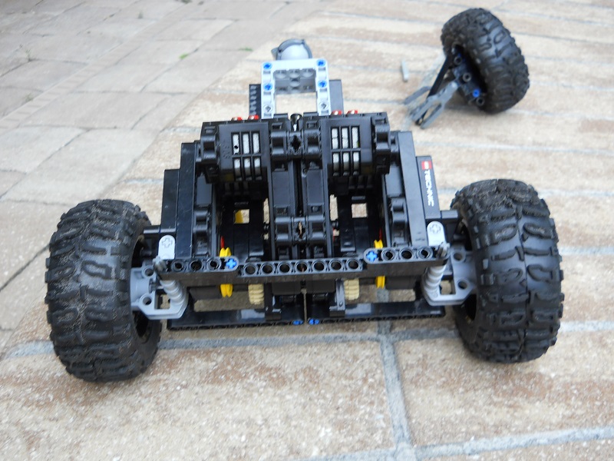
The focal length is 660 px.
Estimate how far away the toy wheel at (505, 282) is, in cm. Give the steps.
Endpoints: (506, 179), (509, 363)
True size ≈ 9.6 cm
Size in the image = sqrt((509 - 506)^2 + (363 - 179)^2) = 184 px
Depth = focal length * true size / size in the image = 660 * 9.6 / 184 = 34.4 cm
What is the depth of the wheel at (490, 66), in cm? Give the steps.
Endpoints: (457, 13), (516, 104)
True size ≈ 9.5 cm
Size in the image = sqrt((516 - 457)^2 + (104 - 13)^2) = 108 px
Depth = focal length * true size / size in the image = 660 * 9.5 / 108 = 58.1 cm
